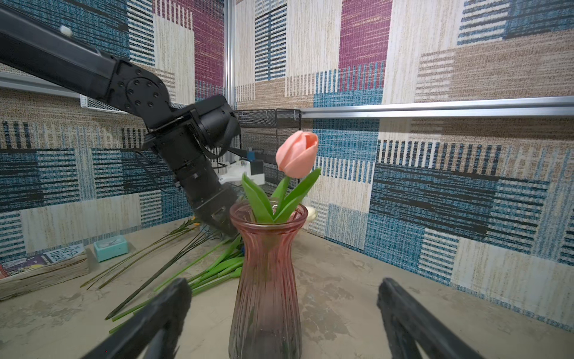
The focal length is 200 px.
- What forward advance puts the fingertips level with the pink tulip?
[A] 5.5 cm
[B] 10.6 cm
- B
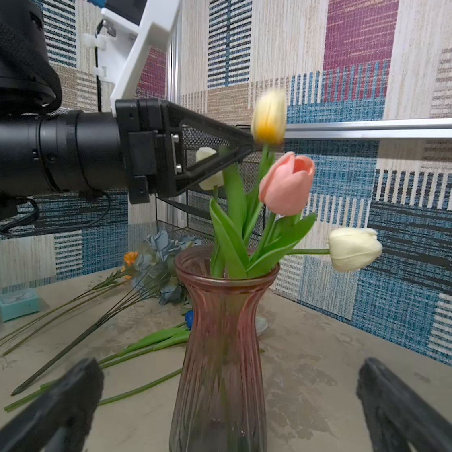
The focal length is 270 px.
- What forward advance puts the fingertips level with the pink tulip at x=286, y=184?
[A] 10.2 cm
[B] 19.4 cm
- A
